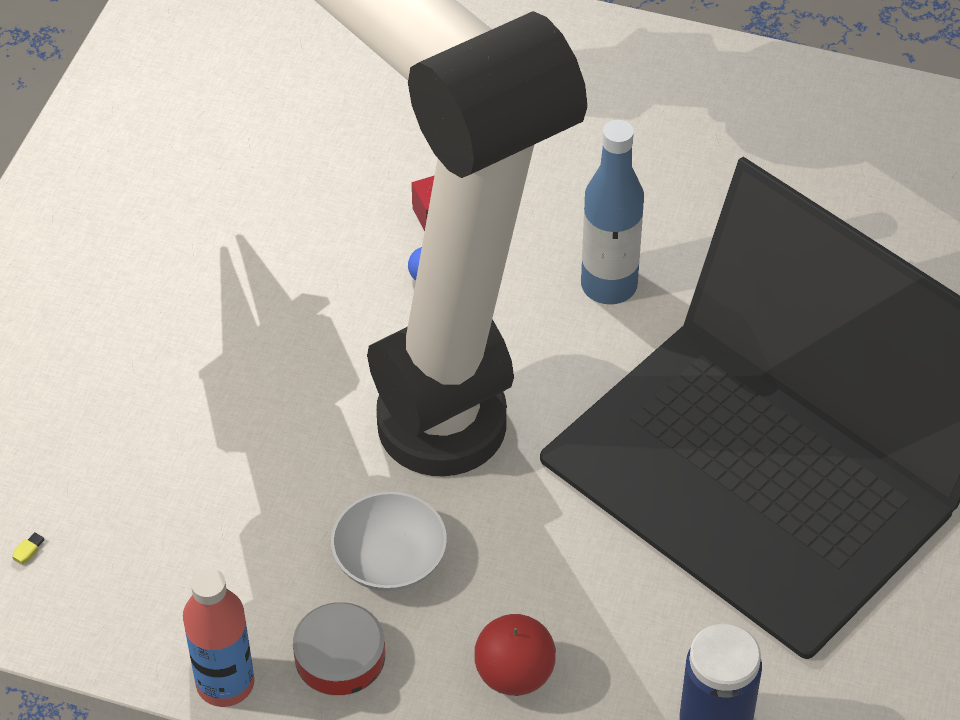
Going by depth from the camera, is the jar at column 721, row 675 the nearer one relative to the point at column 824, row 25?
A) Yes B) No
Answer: A
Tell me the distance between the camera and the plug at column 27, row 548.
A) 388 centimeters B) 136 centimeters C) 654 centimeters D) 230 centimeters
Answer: D
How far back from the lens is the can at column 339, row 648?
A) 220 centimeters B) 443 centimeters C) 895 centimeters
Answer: A
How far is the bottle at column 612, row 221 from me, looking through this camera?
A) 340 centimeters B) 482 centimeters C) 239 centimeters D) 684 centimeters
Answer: C
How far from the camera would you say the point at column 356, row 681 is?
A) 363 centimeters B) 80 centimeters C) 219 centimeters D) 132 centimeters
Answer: C
